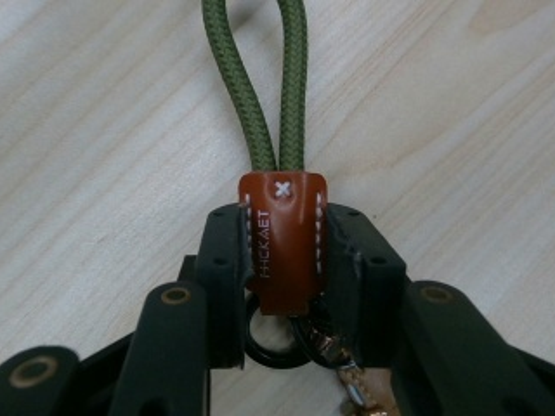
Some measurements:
Between point (261, 148) and point (160, 189), how much farther out is the latter? (Unit: centimetres) Digits only.
2.2

How far off is point (103, 373) from whoever took this picture? (Unit: centimetres) Digits only.
6.3

In this photo, does point (457, 170) lie less than 23 cm from the point the shot was taken from? True or false?
True.

Find the real distance, not the image one, between point (411, 241) and point (457, 170). (Unit: centimetres) Digits only.
2.8

Quick one: depth of point (144, 23)? (Unit: centimetres) Digits only.
12.0

